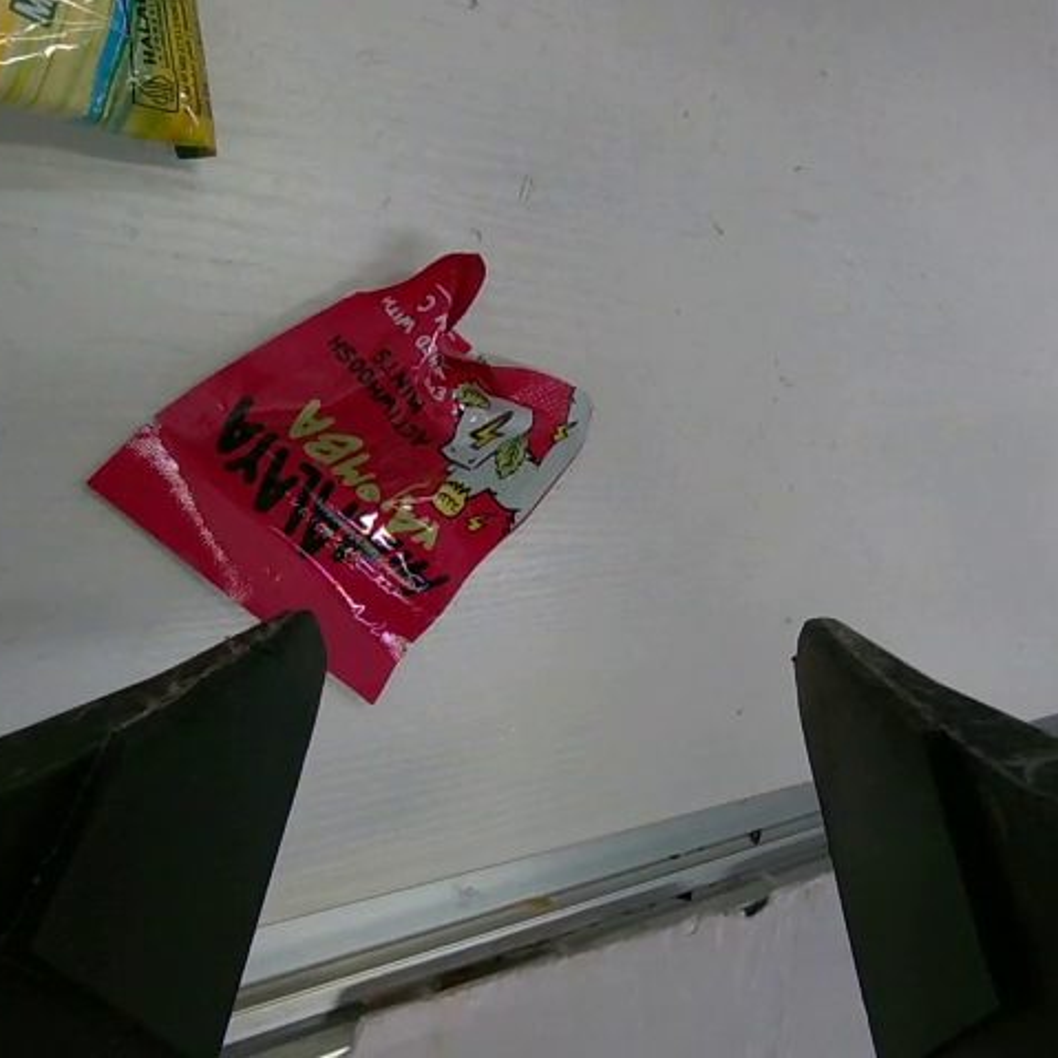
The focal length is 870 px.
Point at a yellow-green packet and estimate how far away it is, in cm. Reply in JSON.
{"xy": [109, 62], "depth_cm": 15.9}
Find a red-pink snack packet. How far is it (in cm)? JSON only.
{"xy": [350, 467], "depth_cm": 21.5}
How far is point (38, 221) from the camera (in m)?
0.178
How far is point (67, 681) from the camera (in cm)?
19.9
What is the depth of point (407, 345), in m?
0.206
